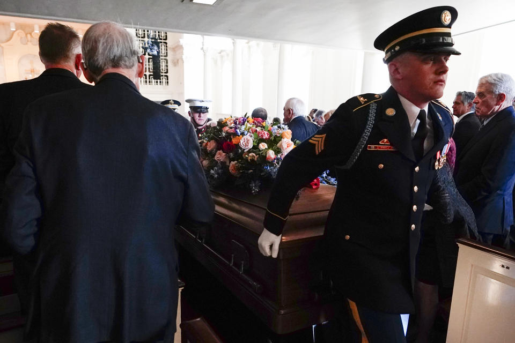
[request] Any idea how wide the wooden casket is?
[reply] Approx. 0.70 metres.
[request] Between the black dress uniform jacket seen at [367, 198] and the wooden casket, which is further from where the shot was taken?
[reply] The wooden casket.
